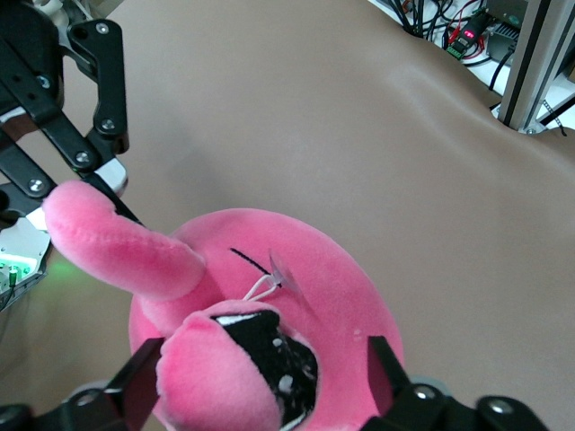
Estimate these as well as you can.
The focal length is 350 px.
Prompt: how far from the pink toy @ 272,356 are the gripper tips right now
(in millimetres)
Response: 22

